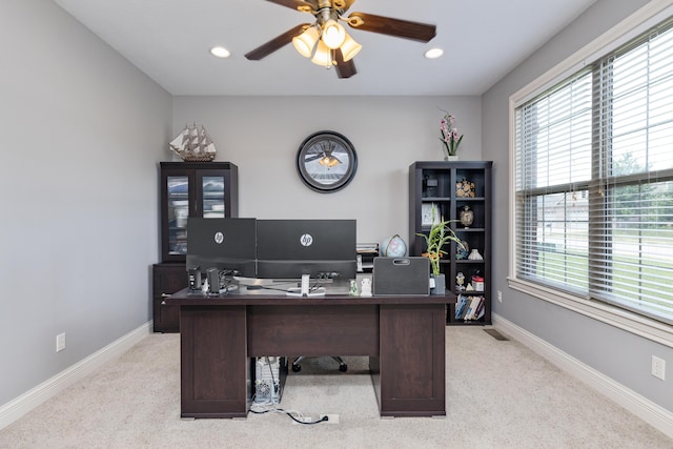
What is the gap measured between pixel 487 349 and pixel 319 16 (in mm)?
3057

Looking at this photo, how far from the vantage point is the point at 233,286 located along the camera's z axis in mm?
2137

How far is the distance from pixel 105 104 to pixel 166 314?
2181 millimetres

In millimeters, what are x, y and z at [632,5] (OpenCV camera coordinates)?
(1892, -1398, 2035)

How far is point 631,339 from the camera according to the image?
2051 mm

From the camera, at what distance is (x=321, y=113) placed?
13.2 ft

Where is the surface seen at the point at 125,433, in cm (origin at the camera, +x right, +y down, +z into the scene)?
(-121, 121, 183)

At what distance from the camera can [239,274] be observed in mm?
2037

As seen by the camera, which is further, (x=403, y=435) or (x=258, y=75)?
(x=258, y=75)

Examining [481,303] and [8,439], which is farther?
[481,303]

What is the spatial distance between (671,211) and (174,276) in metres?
4.11

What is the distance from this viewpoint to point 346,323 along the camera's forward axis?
6.64 ft

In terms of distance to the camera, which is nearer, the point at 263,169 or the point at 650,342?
the point at 650,342

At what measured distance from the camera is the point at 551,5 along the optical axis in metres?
2.33

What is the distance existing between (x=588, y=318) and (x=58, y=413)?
3.73 meters

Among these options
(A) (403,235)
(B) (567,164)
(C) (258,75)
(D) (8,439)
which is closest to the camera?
(D) (8,439)

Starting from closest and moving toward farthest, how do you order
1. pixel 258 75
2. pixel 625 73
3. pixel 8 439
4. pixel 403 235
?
pixel 8 439 < pixel 625 73 < pixel 258 75 < pixel 403 235

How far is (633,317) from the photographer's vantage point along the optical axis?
2.02 metres

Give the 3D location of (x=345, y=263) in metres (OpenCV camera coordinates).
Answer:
(0.06, 0.25, 2.01)

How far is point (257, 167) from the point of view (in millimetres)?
4047

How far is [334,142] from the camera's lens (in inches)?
158

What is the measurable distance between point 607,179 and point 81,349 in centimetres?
420

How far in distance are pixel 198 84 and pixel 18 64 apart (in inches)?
71.2
